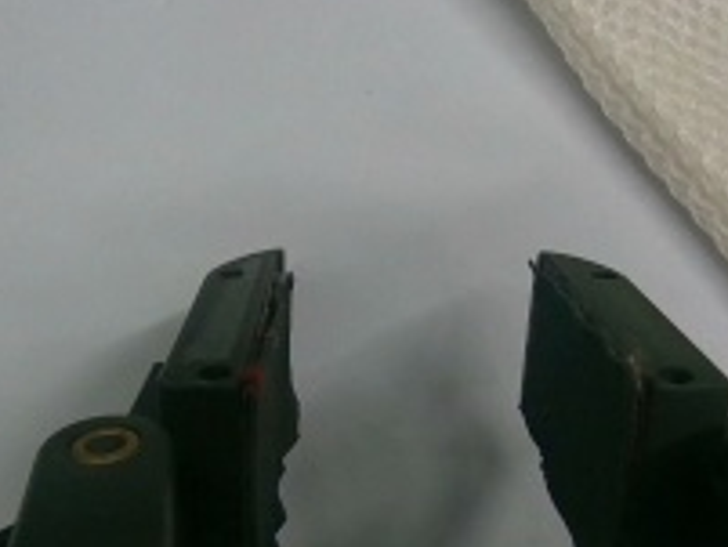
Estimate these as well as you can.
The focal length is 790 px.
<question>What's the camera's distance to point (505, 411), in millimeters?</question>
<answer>I'd estimate 118 millimeters.</answer>
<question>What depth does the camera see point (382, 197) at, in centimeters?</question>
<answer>I'd estimate 13.4 centimeters.</answer>
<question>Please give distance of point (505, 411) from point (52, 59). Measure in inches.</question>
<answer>Roughly 4.0 inches.</answer>
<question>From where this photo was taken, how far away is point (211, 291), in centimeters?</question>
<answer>Somewhere near 8.8 centimeters.</answer>
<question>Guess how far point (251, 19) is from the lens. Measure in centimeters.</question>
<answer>Its depth is about 15.0 centimeters.</answer>
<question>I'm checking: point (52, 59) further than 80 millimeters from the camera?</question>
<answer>Yep</answer>
